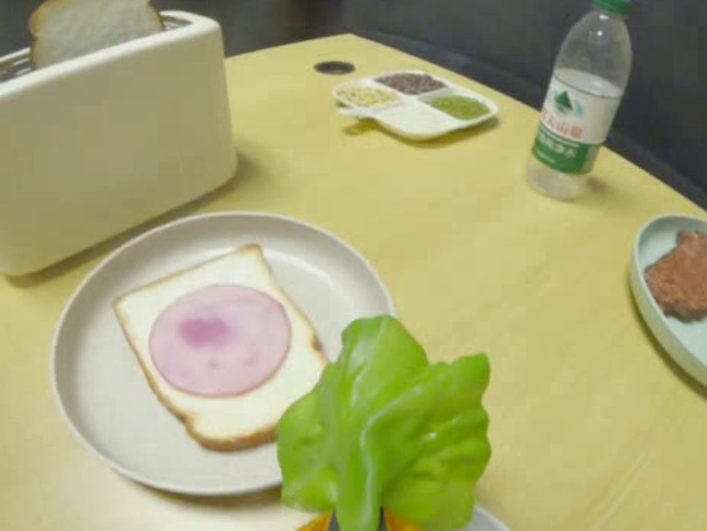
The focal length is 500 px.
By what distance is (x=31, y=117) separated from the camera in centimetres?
25.8

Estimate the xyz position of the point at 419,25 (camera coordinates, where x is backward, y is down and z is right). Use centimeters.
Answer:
(-76.0, -47.2, 10.6)

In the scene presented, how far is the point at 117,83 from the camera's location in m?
0.284

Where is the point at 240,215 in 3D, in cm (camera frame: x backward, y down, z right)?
(-34.6, -4.1, -7.9)

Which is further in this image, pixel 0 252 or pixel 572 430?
pixel 0 252

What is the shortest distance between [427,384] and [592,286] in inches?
10.91

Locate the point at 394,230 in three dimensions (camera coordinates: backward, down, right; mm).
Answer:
(-403, -32, 33)

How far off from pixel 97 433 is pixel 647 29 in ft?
2.319

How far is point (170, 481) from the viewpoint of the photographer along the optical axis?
223 mm

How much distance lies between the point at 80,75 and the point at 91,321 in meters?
0.181

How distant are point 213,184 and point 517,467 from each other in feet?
1.096

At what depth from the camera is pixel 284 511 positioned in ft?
0.749

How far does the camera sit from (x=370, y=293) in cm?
31.2

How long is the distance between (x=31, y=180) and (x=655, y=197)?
0.566 meters

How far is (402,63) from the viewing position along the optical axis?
69.3cm

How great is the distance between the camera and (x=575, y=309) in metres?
0.348

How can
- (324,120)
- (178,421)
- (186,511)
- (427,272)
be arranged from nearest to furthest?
1. (186,511)
2. (178,421)
3. (427,272)
4. (324,120)

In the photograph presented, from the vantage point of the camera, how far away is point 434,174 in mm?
464

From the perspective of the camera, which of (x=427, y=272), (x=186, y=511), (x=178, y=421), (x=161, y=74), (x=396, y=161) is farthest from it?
(x=396, y=161)

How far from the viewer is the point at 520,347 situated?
322mm

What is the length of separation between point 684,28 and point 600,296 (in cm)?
41.0

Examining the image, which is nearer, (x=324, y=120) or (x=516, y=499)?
(x=516, y=499)

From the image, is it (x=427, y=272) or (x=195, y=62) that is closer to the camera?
(x=195, y=62)
